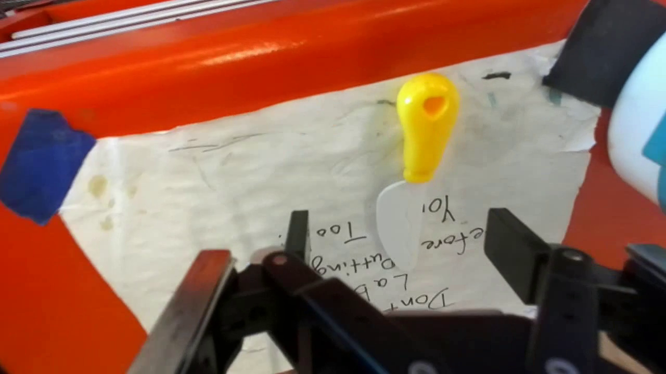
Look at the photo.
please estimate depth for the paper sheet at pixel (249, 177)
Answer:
19.1 cm.
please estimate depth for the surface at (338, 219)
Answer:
21.4 cm.
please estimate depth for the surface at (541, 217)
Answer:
23.7 cm.
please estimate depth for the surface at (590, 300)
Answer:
9.2 cm.
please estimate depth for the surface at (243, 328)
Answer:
11.5 cm.
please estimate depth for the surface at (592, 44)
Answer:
17.6 cm.
